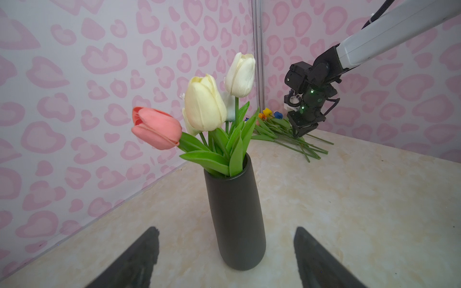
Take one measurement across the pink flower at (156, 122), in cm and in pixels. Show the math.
Real size ≈ 3.0 cm
Edge pixels: (150, 144), (160, 110)
Size in pixels = sqrt((160 - 150)^2 + (144 - 110)^2) = 35 px
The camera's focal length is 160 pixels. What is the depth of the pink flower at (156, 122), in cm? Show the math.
Depth = focal length * real size / size in pixels = 160 * 3.0 / 35 = 13.7 cm
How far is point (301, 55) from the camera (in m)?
0.648
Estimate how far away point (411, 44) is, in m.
0.441
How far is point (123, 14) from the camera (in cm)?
42.0
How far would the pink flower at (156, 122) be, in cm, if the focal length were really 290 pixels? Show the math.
Depth = focal length * real size / size in pixels = 290 * 3.0 / 35 = 24.9 cm
